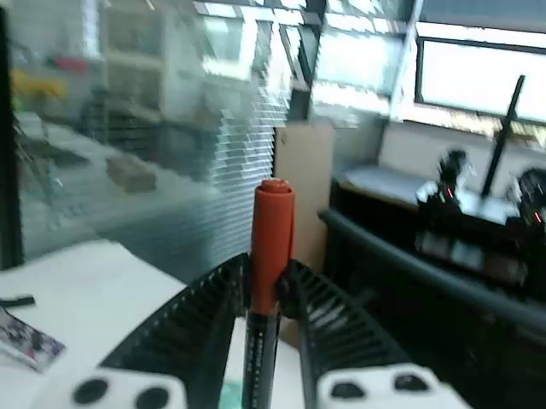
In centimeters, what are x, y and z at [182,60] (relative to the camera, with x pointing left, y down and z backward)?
(25.3, -36.7, -97.5)

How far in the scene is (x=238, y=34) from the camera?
3.671 feet

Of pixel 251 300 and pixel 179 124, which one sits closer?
pixel 251 300

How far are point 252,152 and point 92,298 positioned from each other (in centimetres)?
77.5

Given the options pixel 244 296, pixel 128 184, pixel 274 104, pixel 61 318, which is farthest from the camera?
pixel 274 104

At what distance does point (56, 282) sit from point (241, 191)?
70.9 centimetres

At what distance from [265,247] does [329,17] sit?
1.501 m

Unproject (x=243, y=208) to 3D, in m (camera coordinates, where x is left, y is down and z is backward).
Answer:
(0.137, 0.012, -1.357)

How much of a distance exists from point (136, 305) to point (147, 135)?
1.489 ft

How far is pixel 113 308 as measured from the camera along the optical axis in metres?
0.642

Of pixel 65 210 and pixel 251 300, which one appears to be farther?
pixel 65 210

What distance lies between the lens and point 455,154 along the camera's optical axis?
1529mm

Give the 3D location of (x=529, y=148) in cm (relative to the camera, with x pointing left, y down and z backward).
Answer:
(-116.1, -26.5, -181.6)

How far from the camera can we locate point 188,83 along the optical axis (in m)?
1.014

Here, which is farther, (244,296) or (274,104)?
(274,104)

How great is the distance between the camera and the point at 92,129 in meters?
0.821

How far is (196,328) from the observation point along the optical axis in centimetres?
10.0

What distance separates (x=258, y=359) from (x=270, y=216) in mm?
58

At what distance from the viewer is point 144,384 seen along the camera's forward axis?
0.248 ft

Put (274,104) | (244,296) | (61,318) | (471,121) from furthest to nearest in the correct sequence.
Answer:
(471,121) → (274,104) → (61,318) → (244,296)

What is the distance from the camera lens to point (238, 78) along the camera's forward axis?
1.171 metres

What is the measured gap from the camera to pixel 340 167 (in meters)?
1.871

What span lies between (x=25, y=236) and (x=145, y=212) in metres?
0.296
